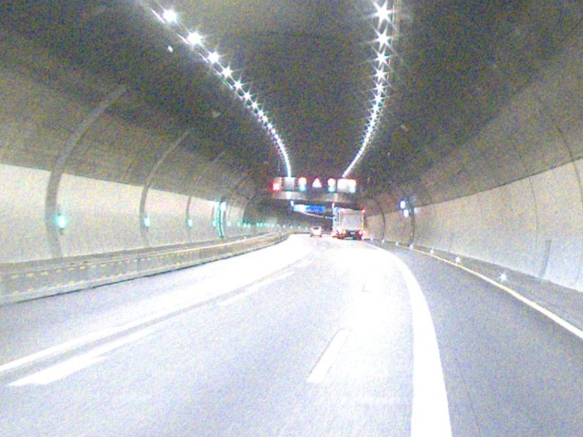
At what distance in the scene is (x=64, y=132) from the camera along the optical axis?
154 ft

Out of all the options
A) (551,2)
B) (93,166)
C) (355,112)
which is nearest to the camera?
(551,2)

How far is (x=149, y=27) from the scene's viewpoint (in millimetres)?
41781

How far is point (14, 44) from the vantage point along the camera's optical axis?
3554 cm

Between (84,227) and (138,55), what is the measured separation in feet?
37.5

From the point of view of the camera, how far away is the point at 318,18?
42.9m

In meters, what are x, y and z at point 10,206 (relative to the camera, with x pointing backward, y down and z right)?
(-43.52, -0.36, -8.91)

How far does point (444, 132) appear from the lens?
57632 millimetres

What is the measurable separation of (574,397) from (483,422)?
6.47 ft

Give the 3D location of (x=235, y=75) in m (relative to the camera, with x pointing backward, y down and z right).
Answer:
(-58.01, -5.98, -2.39)

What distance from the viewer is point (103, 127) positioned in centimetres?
5117

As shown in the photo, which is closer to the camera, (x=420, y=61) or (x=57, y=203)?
(x=420, y=61)

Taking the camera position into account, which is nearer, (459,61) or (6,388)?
(6,388)

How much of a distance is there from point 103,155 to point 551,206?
22939 millimetres

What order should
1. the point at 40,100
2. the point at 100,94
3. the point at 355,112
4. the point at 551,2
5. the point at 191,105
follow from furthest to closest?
1. the point at 355,112
2. the point at 191,105
3. the point at 100,94
4. the point at 40,100
5. the point at 551,2

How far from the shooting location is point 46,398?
38.4ft

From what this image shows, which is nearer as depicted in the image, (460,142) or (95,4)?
(95,4)

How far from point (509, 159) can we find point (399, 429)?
34827 mm

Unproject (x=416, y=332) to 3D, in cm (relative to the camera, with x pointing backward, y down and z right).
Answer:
(-1899, 158, 182)

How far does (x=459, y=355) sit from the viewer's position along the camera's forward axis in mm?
15733

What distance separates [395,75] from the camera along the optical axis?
50.7 meters

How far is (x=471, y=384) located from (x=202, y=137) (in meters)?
61.5

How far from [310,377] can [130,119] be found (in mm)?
41444
